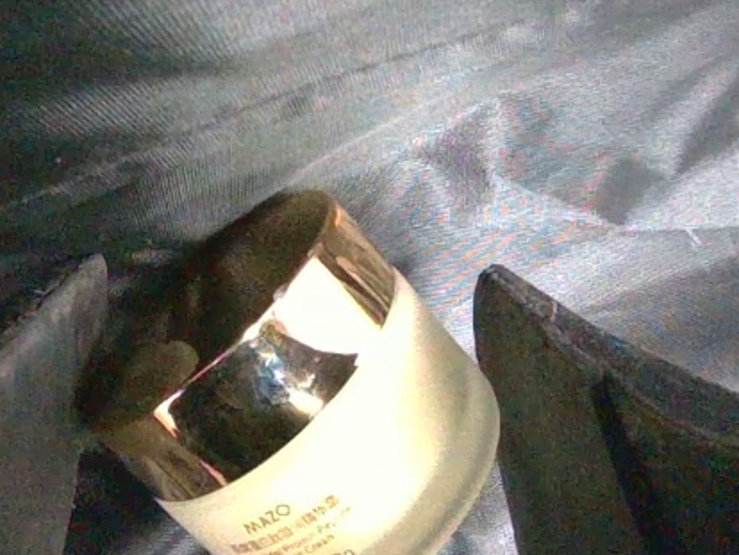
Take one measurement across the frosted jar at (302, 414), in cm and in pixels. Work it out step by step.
True size: about 4.7 cm
Edges: (182, 523), (423, 306)
Apparent size = sqrt((423 - 182)^2 + (523 - 306)^2) = 324 px
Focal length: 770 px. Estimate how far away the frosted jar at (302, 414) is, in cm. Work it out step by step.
Distance = focal length * true size / apparent size = 770 * 4.7 / 324 = 11.2 cm
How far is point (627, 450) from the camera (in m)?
0.08
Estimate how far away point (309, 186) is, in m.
0.14
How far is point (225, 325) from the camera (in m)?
0.11
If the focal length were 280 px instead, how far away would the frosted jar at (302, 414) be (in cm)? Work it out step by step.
Distance = focal length * true size / apparent size = 280 * 4.7 / 324 = 4.1 cm
